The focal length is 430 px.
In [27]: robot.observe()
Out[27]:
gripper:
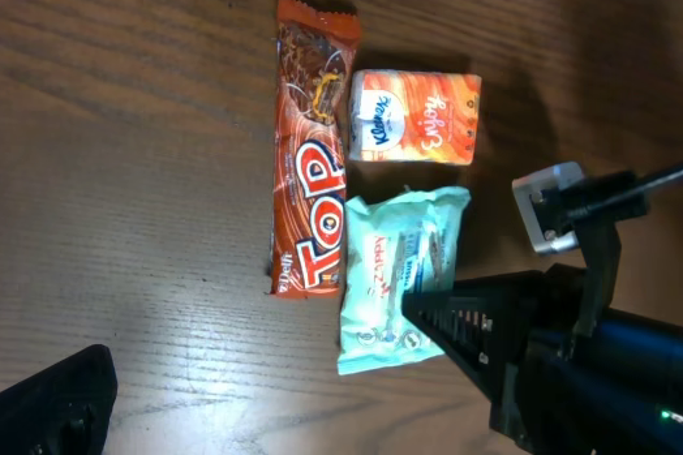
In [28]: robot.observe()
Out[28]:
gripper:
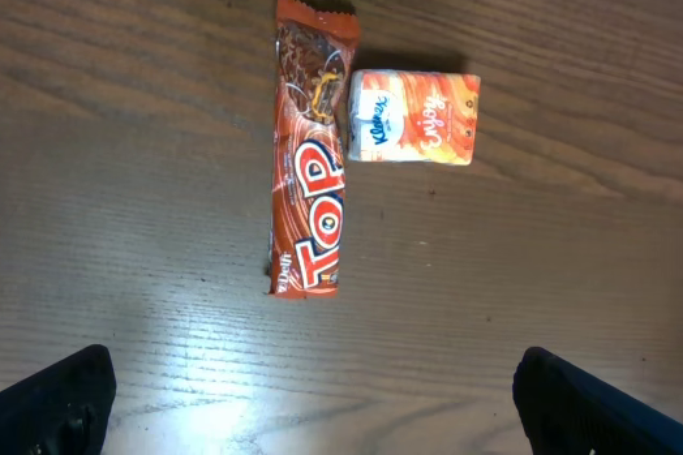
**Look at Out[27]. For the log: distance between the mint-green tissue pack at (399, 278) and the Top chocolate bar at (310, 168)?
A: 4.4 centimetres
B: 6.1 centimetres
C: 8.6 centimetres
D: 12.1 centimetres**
C: 8.6 centimetres

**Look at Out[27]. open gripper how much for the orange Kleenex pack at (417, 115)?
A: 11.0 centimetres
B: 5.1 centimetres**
B: 5.1 centimetres

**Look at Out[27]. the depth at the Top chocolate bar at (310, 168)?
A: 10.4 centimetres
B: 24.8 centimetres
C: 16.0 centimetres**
B: 24.8 centimetres

